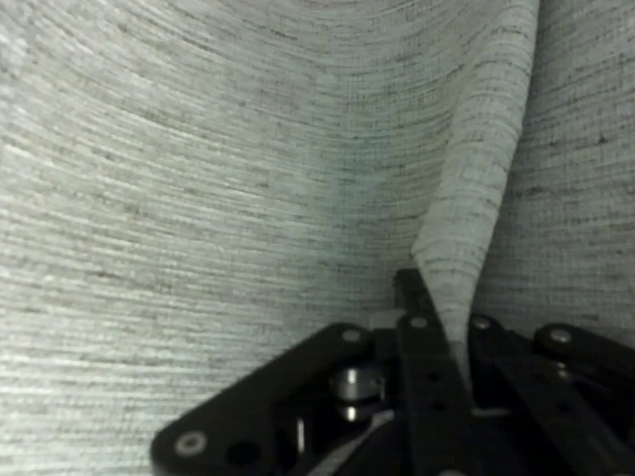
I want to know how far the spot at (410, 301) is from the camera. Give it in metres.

Somewhere near 0.136 m.

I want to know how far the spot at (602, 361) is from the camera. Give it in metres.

Somewhere near 0.107 m.

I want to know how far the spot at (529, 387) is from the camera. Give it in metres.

Somewhere near 0.093 m.

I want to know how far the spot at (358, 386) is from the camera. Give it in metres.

Somewhere near 0.118 m.

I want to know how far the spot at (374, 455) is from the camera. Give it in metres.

Somewhere near 0.086 m.

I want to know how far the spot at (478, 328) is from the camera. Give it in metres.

Somewhere near 0.124 m.

